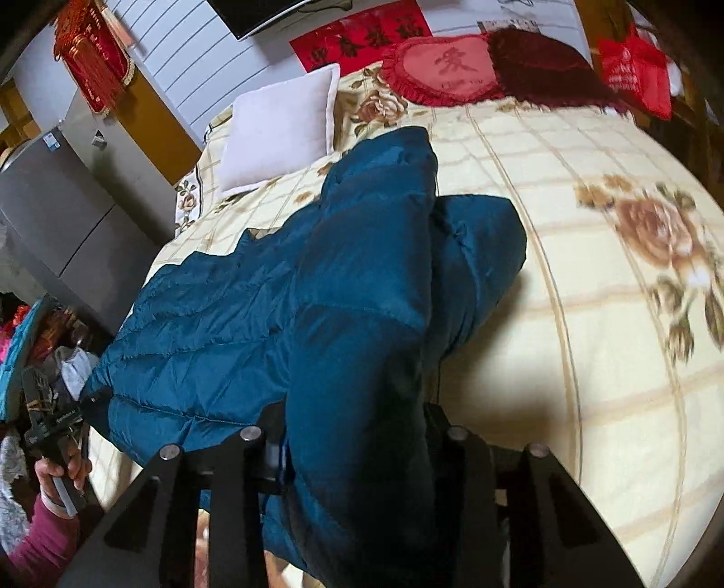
### What depth would a depth sensor at the camera report for pixel (458, 157)? (in centimeters) Just the number.
36.7

### Is pixel (320, 77) set back farther from the camera than pixel (128, 203)? Reply YES or NO.
NO

### Is pixel (578, 396) nearer to the camera than pixel (152, 186), or the other way round?
pixel (578, 396)

### Which has the larger distance to the camera, pixel (552, 372) or pixel (154, 371)?
pixel (154, 371)

### Can you measure pixel (578, 396) to pixel (458, 157)? (in centimeters) Just the number.
38.0

